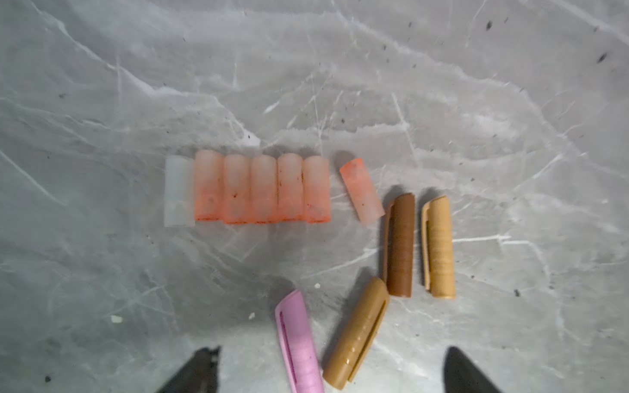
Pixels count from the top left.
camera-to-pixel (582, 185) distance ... 19.6 centimeters
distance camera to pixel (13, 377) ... 15.1 centimeters
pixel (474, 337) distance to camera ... 17.2 centimeters
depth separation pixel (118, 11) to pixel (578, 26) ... 3.0 centimeters
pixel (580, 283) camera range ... 18.3 centimeters
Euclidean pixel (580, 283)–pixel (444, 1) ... 21.1 centimeters
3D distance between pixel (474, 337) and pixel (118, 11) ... 29.3 centimeters
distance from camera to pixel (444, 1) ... 21.4 centimeters
